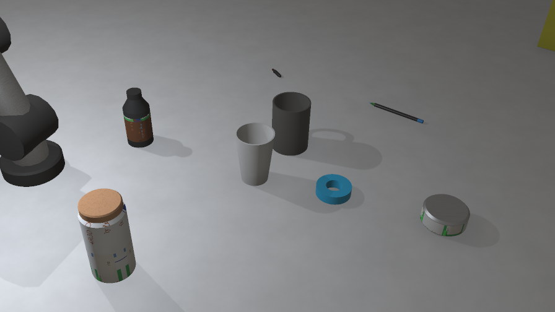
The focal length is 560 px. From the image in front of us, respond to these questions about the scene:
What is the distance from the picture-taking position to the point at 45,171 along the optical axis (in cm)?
109.1

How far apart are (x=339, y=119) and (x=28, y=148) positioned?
0.668m

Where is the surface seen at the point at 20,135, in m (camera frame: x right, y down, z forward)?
(-0.465, -0.036, 1.022)

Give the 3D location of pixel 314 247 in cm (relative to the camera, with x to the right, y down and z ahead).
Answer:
(6.6, 16.1, 99.4)

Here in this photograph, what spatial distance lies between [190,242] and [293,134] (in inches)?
12.68

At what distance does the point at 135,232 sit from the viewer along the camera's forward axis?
3.310 ft

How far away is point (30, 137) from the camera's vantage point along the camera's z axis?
1.043 metres

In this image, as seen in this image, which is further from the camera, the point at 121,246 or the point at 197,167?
the point at 197,167

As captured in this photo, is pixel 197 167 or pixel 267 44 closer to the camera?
pixel 197 167

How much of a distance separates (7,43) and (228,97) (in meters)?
0.520

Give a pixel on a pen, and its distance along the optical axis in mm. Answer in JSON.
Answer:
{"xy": [397, 112], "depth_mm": 1336}

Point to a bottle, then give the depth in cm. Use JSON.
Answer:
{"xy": [137, 119], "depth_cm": 116.5}

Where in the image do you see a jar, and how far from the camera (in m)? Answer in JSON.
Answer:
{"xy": [106, 235], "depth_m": 0.846}

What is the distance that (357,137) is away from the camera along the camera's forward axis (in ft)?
4.141

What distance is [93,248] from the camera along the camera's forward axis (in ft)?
2.830

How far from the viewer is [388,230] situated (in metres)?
1.032

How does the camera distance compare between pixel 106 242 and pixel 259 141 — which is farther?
pixel 259 141

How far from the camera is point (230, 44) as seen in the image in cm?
160.8

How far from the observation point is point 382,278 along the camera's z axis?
3.092ft

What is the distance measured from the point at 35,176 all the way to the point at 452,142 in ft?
2.873
